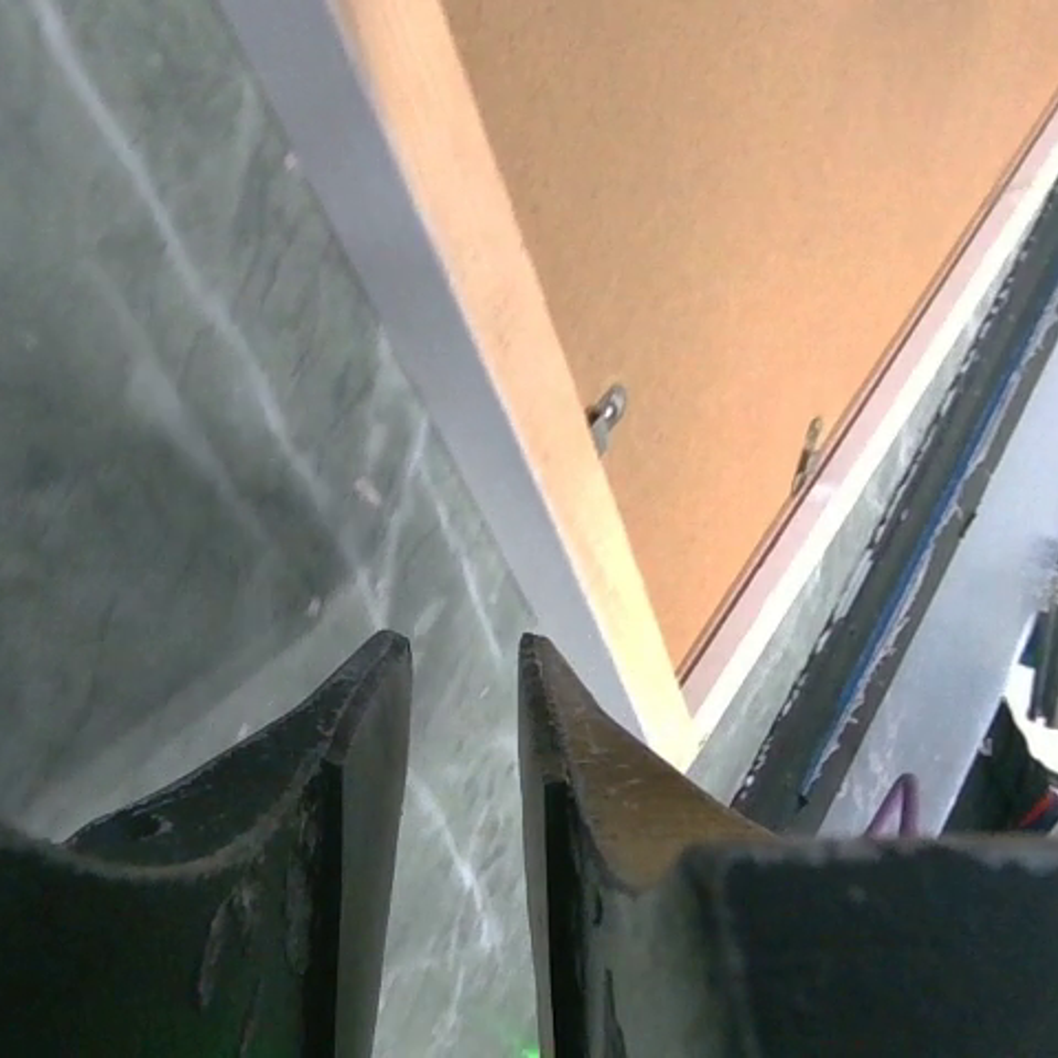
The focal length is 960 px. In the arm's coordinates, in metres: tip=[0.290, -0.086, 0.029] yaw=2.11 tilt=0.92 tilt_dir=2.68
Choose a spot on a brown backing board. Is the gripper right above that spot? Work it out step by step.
Brown backing board: pixel (759, 148)
Spot straight below the gripper: (363, 596)
Gap right in the image ≈ 0.104 m
Gap up in the image ≈ 0.068 m
Image right, in the arm's axes = (cos(yaw), sin(yaw)) = (cos(2.11), sin(2.11)) = (-0.513, 0.858)
Image up, in the arm's axes = (-sin(yaw), cos(yaw)) = (-0.858, -0.513)
Move = gap right × image right + gap up × image up = 0.104 × (-0.513, 0.858) + 0.068 × (-0.858, -0.513) = (-0.112, 0.054) m
Goal = tip + move = (0.290, -0.086) + (-0.112, 0.054) = (0.178, -0.032) m
Length of the move = √((-0.112)² + 0.054²) = 0.124 m
Lined up (within 0.02 m)? 0.124 ≥ 0.02, so no
